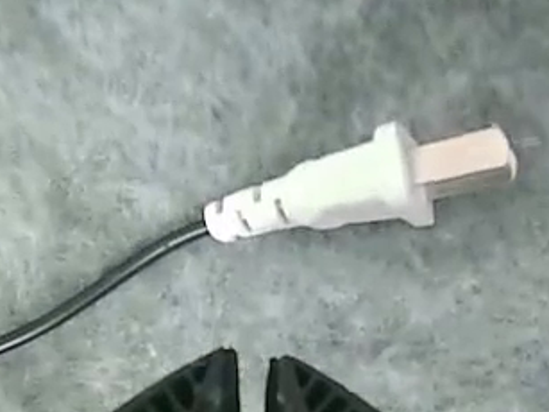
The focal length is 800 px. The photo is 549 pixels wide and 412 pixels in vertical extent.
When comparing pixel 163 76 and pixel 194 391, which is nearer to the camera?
pixel 194 391

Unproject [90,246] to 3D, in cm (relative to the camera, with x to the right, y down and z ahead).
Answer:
(-3.5, 0.8, 15.7)

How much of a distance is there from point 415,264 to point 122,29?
6.9 cm

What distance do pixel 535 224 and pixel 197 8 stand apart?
2.88 inches

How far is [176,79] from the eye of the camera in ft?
0.495

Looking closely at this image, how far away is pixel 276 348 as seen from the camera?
0.155 meters

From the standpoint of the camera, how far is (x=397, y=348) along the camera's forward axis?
15.2cm

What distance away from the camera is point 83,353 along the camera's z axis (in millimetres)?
159

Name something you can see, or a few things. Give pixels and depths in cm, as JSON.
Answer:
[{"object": "white two-prong plug", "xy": [337, 194], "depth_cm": 13.2}]

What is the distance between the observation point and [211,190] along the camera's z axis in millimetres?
153

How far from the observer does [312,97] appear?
0.148 m

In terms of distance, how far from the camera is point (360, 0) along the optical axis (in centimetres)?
14.5

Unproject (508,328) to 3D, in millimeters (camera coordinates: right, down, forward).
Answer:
(44, 23, 149)

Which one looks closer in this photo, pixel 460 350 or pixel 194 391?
pixel 194 391

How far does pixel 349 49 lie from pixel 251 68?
0.018 m

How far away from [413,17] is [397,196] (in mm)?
37

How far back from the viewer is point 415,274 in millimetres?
150
